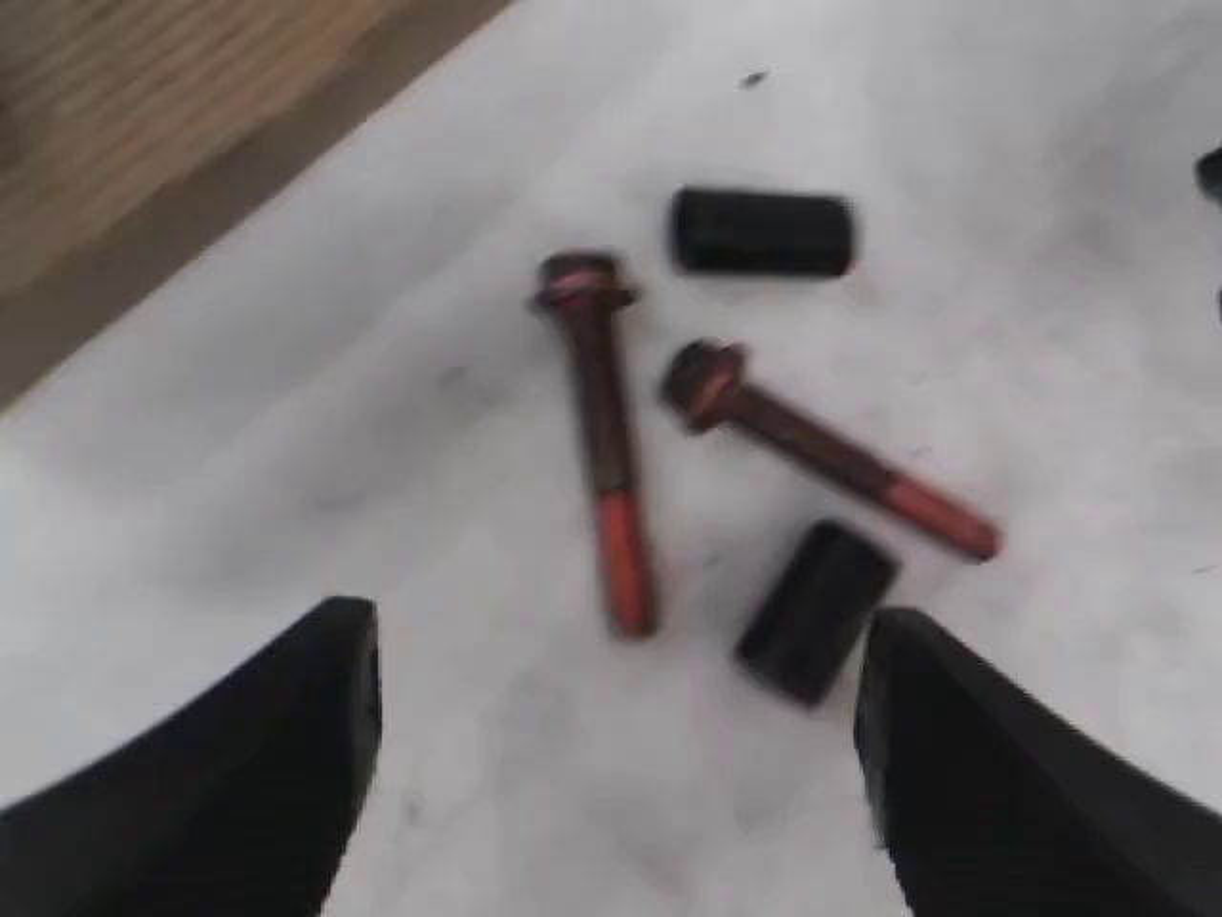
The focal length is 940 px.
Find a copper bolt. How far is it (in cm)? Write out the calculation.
Location: (583, 291)
Edges: (576, 252), (654, 591)
Size in the image = √((654 - 576)² + (591 - 252)²) = 348 px
Real size ≈ 6.5 cm
Depth = focal length × real size / size in the image = 940 × 6.5 / 348 = 17.6 cm
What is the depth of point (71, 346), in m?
0.162
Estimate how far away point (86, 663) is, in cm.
15.8
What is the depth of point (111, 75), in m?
0.173
